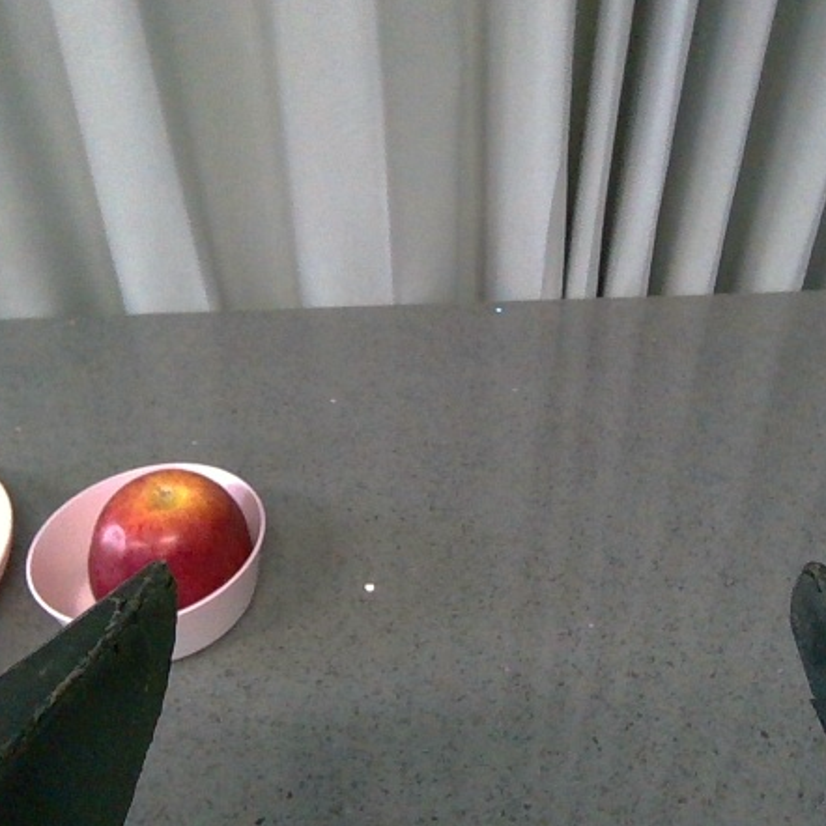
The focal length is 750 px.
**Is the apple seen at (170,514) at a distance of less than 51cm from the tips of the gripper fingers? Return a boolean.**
True

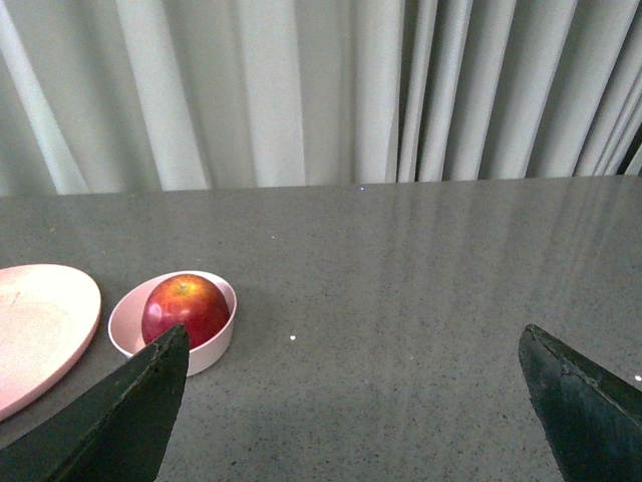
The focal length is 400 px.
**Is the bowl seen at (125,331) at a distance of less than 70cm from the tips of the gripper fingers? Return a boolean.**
True

